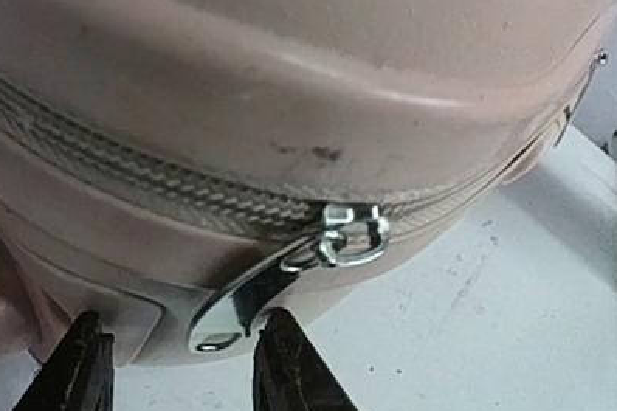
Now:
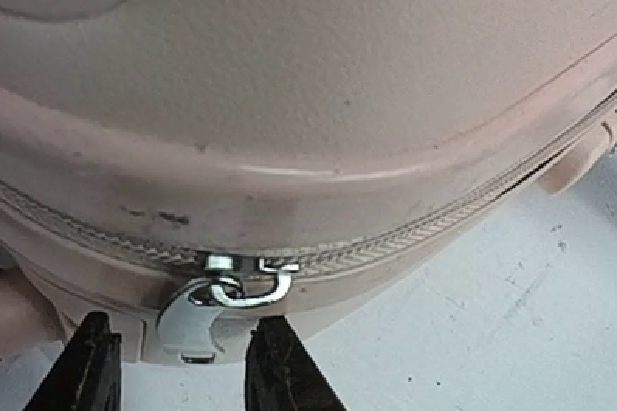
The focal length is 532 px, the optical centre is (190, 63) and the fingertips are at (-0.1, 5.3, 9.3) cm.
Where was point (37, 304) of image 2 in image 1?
[18, 305]
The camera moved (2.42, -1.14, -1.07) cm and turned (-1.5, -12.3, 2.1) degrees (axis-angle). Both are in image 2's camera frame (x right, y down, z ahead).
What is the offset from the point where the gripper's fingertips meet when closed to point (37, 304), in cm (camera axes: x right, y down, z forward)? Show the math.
In image 1: (18, 305)
Lens distortion: noticeable, but triangulation still works here
Without the rotation = (18, 305) rotated by (1.5, 12.3, -2.1) degrees = (147, 282)
Shift in x = 147 - 37 = 110 px
Pixels from centre = 147 - 190 = -43 px
Depth = (focal length * move right - pixels from centre * move ahead) / shift = (532 * 2.42 - (-43) * (-1.07)) / 110 = (1287.44 - 46.01) / 110 = 1241.43 / 110 = 11.3 cm
Right of the camera ~ -3.6 cm
Down from the camera ~ 5.7 cm
From the fingertips = (right, down, depth) - fingertips = (-3.6, 5.7, 11.3) - (-0.1, 5.3, 9.3) = (-3.5, 0.4, 2.0) cm
Between the fingers? no
